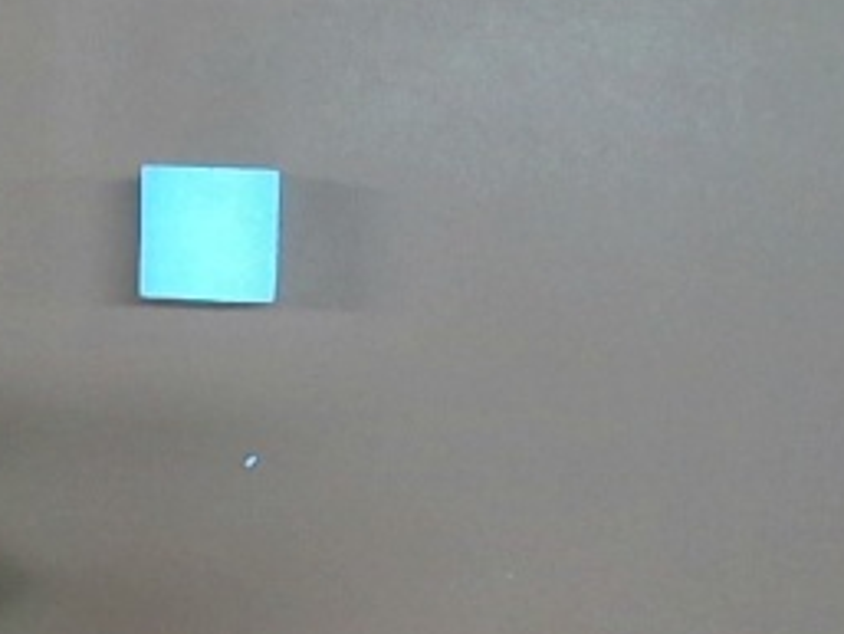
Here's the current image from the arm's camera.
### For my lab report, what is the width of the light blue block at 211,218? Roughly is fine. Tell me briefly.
The breadth of the light blue block at 211,218 is about 60mm.

